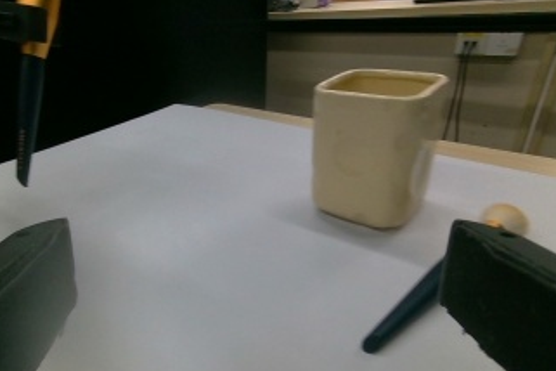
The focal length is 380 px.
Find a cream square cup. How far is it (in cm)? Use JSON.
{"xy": [378, 106], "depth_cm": 25.4}
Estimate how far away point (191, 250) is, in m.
0.307
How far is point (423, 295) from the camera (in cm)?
22.7
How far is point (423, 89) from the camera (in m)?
0.297
